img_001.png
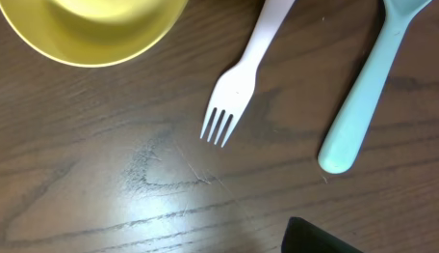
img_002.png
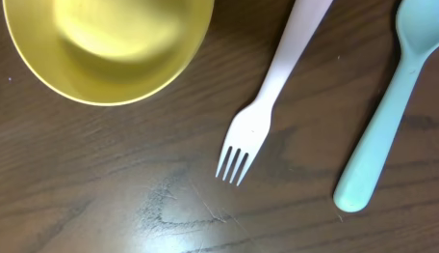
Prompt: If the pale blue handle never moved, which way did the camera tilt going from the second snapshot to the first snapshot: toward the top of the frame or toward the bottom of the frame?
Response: toward the bottom of the frame

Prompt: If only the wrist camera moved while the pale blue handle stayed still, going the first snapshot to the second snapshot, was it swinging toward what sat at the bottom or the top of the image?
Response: the top

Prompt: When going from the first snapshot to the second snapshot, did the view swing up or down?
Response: up

